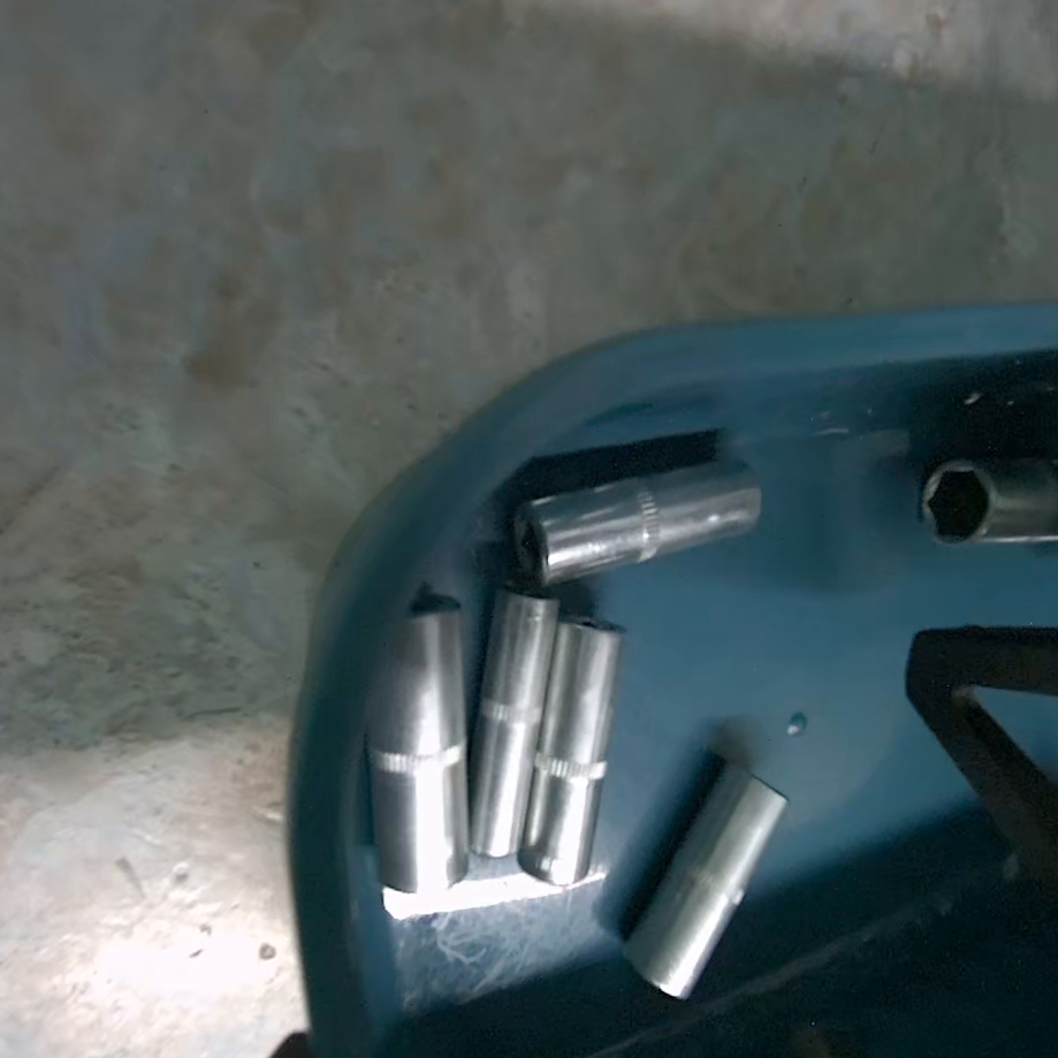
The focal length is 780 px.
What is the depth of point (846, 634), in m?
0.191
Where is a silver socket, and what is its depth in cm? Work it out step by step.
Position in the image: (585, 651)
Edge pixels: (550, 882), (593, 621)
Apparent span = sqrt((593 - 550)**2 + (882 - 621)**2) = 265 px
True span ~ 5.1 cm
Depth = focal length * true span / apparent span = 780 * 5.1 / 265 = 15.0 cm
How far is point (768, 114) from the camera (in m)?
0.155
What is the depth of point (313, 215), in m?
0.123
